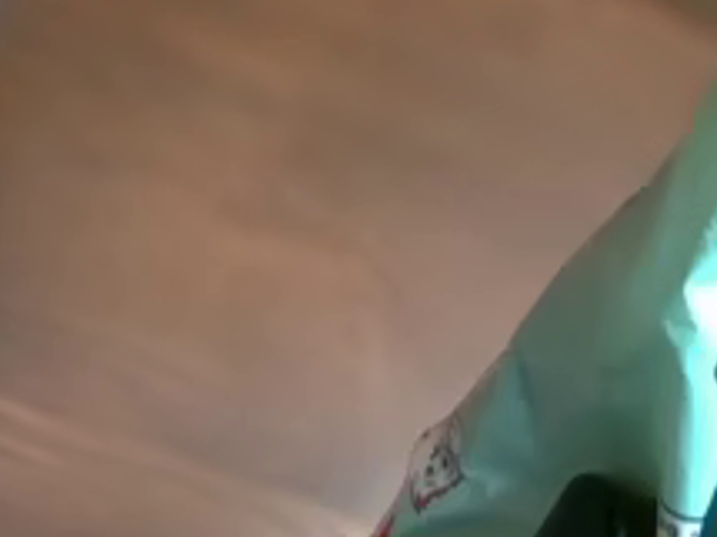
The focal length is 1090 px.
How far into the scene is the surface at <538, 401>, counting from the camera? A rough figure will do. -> ~0.10 meters
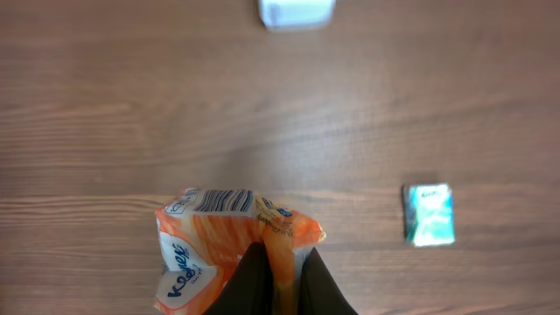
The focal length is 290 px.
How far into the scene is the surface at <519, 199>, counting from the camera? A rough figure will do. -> ~0.39 meters
